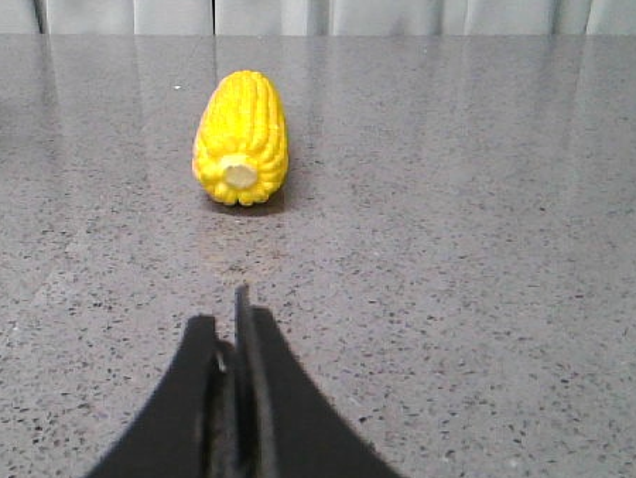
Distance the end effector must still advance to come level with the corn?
244 mm
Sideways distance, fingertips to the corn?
right by 7 mm
